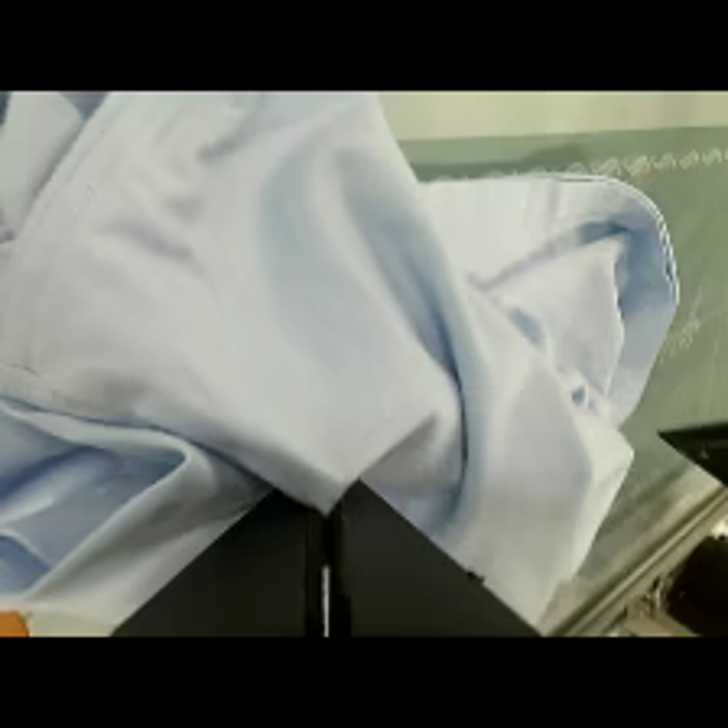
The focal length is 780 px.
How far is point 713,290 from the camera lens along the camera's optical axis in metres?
0.541

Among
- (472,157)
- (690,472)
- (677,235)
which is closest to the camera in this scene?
(472,157)

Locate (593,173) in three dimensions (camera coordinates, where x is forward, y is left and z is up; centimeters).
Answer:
(38.3, -12.5, 10.0)

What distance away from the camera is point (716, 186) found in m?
0.499

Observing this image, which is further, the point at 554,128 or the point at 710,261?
the point at 710,261

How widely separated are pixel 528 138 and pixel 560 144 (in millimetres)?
28

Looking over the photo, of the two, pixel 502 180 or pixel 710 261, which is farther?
pixel 710 261

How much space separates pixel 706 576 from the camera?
63.9 cm

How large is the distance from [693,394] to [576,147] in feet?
0.902

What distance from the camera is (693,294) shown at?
1.698 feet

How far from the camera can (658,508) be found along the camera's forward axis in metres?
0.568

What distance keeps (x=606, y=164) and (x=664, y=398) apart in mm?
201

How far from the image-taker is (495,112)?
316mm

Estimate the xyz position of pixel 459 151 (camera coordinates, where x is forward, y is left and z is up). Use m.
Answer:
(0.305, -0.047, 0.088)

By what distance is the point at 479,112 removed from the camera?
308 millimetres

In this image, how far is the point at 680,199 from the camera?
466 mm

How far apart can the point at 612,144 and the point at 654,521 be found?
0.990 ft

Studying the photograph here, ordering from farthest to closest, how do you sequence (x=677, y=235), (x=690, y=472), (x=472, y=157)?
(x=690, y=472) > (x=677, y=235) > (x=472, y=157)

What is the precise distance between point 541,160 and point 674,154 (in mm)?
142

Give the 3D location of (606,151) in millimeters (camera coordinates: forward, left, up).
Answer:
(387, -132, 112)

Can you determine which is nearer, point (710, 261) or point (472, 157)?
point (472, 157)

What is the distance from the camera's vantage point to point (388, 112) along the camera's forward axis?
272 millimetres

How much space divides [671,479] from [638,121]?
28.5 centimetres
